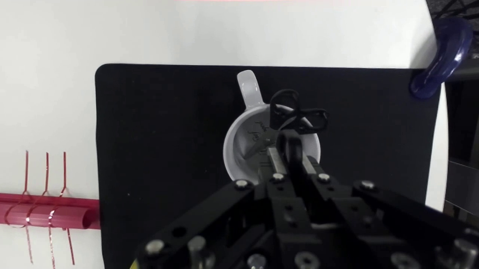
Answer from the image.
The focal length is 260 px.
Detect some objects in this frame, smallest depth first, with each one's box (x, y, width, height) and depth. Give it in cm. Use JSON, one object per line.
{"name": "white mug", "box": [223, 70, 97, 114], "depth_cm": 32.2}
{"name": "red tube", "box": [0, 203, 97, 26], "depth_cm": 33.2}
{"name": "black mat", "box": [95, 64, 344, 205], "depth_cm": 33.5}

